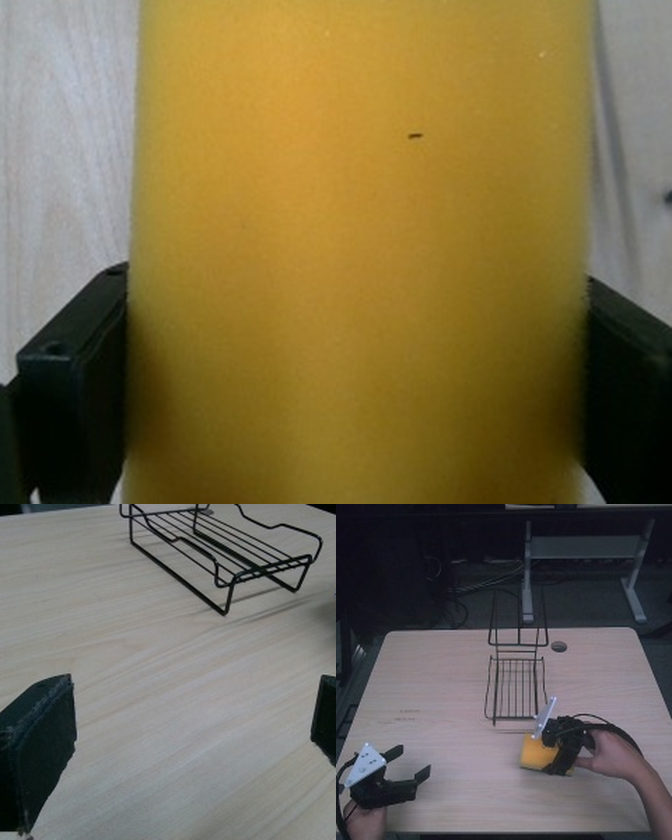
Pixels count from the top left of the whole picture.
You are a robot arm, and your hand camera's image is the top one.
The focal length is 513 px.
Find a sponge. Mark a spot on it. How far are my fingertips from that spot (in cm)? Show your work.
Where the fingertips would meet: at (329, 279), depth ≈ 11.2 cm
Sponge: at (360, 250), depth ≈ 6.3 cm
Forward = object depth - fingertip depth = 6.3 - 11.2 = -4.9 cm
Right of the fingertips ≈ 0.0 cm
Down from the fingertips ≈ -0.6 cm
Straight-line distance = sqrt(forward^2 + right^2 + down^2) = sqrt((-4.9)^2 + 0.0^2 + (-0.6)^2) = 4.9 cm
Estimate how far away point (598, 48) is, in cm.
14.6
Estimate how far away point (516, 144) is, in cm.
6.4
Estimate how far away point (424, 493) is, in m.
0.06
